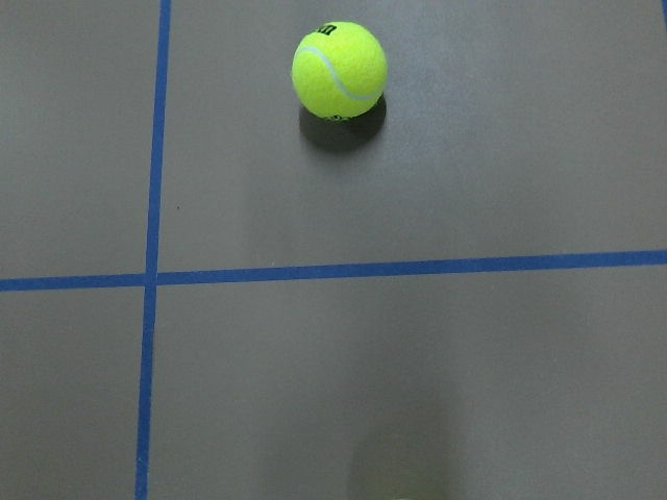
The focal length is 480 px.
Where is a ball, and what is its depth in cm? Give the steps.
Position in the image: (339, 65)
Edges: (339, 22), (339, 119)
Span in the image = 119 − 22 = 97 px
True span ≈ 6.3 cm
Depth = focal length × true span ÷ span in the image = 480 × 6.3 ÷ 97 = 31.2 cm
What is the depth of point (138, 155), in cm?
39.9
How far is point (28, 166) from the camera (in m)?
0.414
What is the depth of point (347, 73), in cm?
32.2
